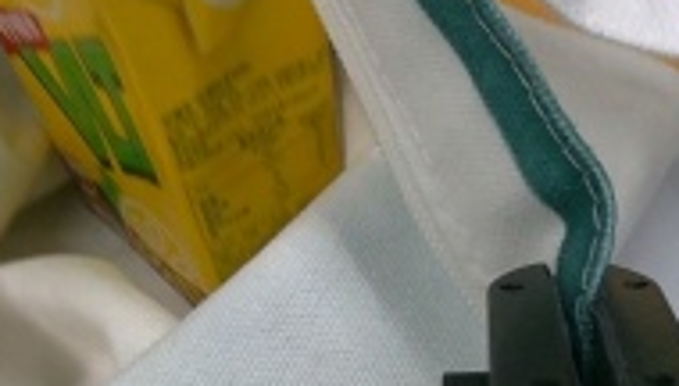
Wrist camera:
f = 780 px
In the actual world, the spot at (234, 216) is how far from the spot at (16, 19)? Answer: 2.1 inches
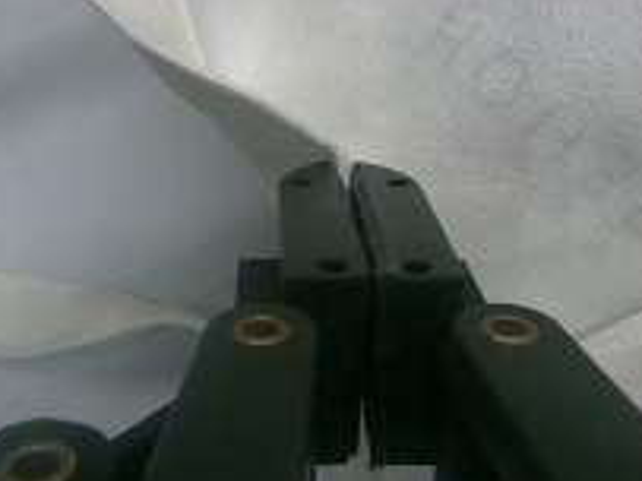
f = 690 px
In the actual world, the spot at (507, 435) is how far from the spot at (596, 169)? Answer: 2.4 inches
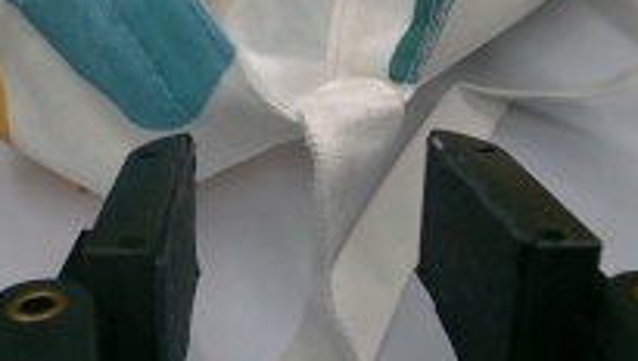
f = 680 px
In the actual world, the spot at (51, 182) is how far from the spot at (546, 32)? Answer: 8.7 inches
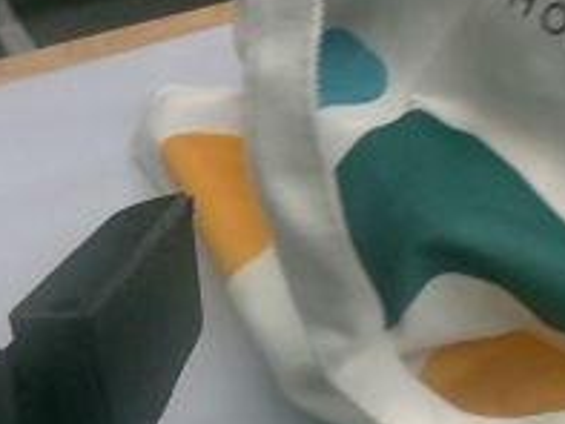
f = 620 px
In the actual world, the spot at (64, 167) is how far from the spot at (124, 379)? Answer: 11.8 inches
